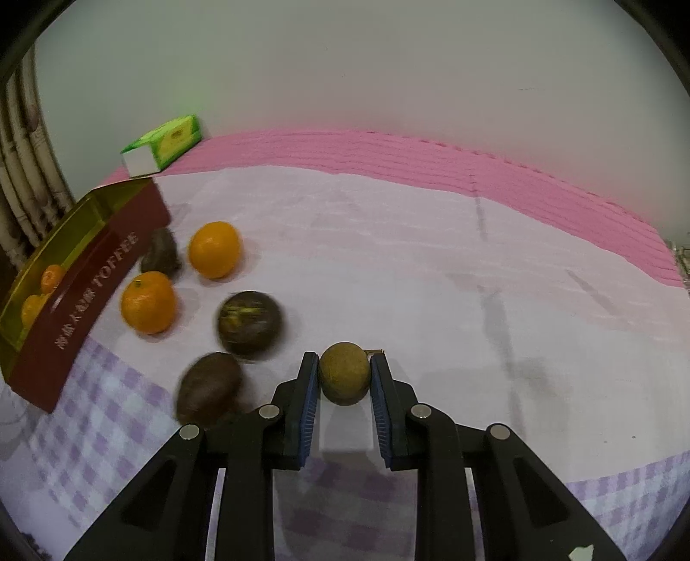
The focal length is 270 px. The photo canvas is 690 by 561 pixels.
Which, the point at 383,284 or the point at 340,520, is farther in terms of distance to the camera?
the point at 383,284

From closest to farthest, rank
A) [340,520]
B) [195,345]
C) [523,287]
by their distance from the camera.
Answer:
[340,520] → [195,345] → [523,287]

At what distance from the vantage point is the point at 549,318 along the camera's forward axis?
5.50 inches

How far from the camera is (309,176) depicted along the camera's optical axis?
0.254m

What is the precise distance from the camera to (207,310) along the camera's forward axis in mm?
151

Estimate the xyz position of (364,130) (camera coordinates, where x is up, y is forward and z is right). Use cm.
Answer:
(23.7, 33.6, 3.2)

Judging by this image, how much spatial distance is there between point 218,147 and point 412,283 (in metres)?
0.383

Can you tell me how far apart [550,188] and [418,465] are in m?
0.378

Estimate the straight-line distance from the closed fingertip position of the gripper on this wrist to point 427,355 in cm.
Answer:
4.3

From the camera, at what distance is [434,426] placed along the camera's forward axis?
0.068 m

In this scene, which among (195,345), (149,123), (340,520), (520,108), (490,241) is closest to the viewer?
(340,520)

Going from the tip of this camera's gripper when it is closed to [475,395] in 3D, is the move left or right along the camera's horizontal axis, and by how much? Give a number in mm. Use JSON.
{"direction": "right", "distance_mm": 66}

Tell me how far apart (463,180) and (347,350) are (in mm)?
244

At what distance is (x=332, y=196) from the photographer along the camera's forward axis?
0.226 meters

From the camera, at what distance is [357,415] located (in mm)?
112

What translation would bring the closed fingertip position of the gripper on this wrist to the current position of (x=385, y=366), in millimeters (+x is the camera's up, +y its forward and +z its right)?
(7, -26, 16)

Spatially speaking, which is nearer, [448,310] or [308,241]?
[448,310]

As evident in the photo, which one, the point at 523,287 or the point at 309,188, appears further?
the point at 309,188

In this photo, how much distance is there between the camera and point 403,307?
15.0 centimetres

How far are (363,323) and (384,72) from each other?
33.9 centimetres

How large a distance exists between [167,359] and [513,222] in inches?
11.59

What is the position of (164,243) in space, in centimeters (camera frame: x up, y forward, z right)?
(3.4, 15.2, -12.4)

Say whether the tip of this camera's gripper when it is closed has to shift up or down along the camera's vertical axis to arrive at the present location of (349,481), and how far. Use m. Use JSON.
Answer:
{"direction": "down", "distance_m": 0.044}

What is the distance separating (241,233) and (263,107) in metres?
0.291

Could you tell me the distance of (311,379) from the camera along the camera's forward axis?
96 millimetres

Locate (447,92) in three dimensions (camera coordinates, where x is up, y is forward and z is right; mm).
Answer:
(269, 261, 141)

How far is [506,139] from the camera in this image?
280 mm
